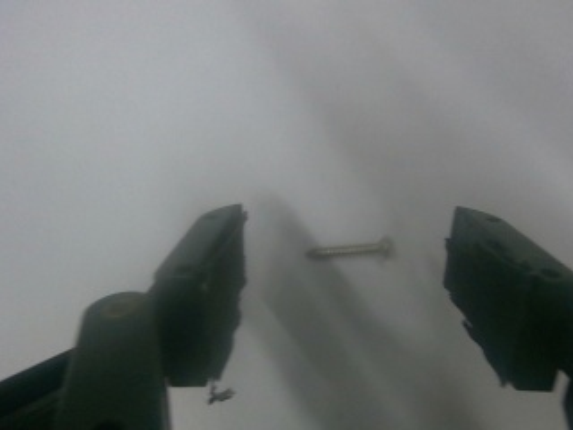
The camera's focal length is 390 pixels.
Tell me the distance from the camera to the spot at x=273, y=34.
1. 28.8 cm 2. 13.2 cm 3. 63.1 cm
2. 13.2 cm
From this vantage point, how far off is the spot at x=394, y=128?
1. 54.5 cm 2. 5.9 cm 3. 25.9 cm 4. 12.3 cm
4. 12.3 cm
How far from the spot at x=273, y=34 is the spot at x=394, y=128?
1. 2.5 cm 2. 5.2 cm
2. 5.2 cm
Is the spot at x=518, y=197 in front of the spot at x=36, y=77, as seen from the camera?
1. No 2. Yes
2. Yes
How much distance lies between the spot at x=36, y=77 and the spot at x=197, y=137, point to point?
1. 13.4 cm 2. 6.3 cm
2. 6.3 cm
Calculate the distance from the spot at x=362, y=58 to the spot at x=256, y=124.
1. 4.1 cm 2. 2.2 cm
1. 4.1 cm
